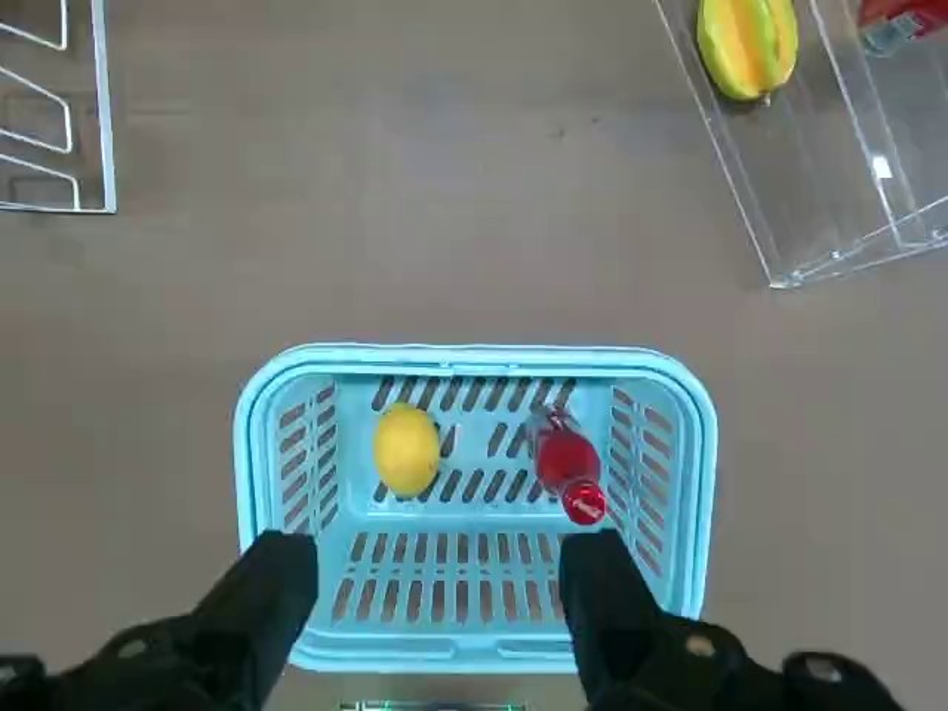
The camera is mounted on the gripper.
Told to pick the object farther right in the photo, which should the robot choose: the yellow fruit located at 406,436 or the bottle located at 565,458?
the bottle
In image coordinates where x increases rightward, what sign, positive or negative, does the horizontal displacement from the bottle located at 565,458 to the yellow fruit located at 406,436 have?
negative
